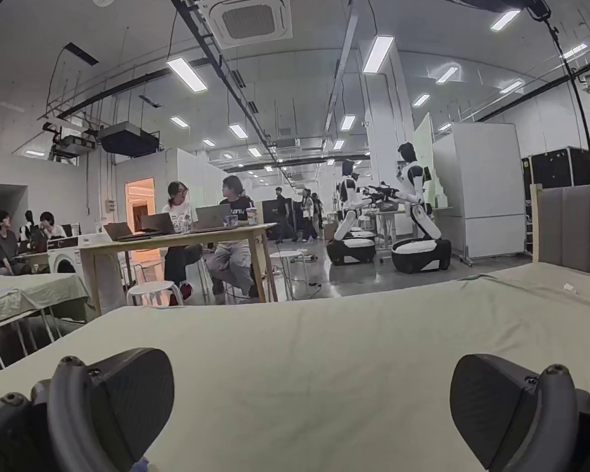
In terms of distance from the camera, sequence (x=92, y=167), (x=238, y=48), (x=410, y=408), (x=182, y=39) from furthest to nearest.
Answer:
(x=92, y=167), (x=238, y=48), (x=182, y=39), (x=410, y=408)

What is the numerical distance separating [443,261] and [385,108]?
437.2 cm

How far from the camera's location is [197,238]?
5.509 feet

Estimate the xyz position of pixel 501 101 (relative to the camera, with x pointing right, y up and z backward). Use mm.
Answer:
(6389, 4232, -5479)

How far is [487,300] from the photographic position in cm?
63.3

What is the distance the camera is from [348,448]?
26.3 centimetres

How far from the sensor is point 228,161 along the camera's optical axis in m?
8.695

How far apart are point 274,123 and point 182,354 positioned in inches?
359.71

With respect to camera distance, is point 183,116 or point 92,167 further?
point 183,116

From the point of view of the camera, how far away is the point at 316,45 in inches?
194.60

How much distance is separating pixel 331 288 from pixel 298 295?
14.98 inches

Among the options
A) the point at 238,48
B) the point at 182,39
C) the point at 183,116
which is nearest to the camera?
the point at 182,39

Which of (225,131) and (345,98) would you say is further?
(225,131)

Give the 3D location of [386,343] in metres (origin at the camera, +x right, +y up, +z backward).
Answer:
(0.211, -0.254, -0.538)

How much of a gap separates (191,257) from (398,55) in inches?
257.50

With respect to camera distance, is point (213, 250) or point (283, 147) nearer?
point (213, 250)

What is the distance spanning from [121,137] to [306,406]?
7020mm

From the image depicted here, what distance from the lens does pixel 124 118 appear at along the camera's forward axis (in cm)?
616.3

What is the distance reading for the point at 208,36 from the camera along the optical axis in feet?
9.549

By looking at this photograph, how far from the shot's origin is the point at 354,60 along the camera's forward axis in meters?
5.608

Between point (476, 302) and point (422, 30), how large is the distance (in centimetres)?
638.8

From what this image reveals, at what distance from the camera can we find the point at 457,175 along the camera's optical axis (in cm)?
269.2

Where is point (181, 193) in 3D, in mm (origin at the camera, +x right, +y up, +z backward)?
(-1200, 444, -2519)
